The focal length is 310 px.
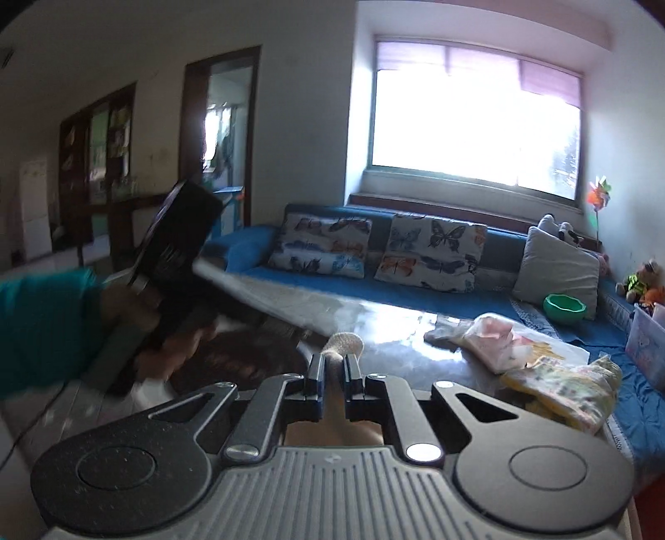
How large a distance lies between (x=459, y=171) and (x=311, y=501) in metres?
2.93

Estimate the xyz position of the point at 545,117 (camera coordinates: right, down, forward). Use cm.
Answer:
(195.8, -158.2, 203.4)

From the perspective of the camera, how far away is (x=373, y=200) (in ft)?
7.53

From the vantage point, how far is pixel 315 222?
2034mm

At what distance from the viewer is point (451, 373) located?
1.530 ft

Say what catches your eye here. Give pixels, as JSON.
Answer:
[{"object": "bunched tuft", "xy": [344, 342]}]

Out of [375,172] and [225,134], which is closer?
[375,172]

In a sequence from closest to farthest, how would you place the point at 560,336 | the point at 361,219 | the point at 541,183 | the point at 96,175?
1. the point at 560,336
2. the point at 361,219
3. the point at 541,183
4. the point at 96,175

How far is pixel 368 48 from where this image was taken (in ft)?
6.80

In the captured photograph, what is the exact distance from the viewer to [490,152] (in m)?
2.35

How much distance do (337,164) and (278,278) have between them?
0.96m

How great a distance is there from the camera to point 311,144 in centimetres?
209.8

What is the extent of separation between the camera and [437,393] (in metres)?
0.08

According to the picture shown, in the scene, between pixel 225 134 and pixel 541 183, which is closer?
pixel 541 183

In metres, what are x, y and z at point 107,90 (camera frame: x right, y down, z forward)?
(-2.889, -2.518, 2.504)

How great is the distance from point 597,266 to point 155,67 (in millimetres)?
4324

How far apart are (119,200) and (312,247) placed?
2134 millimetres

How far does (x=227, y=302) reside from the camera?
0.19m
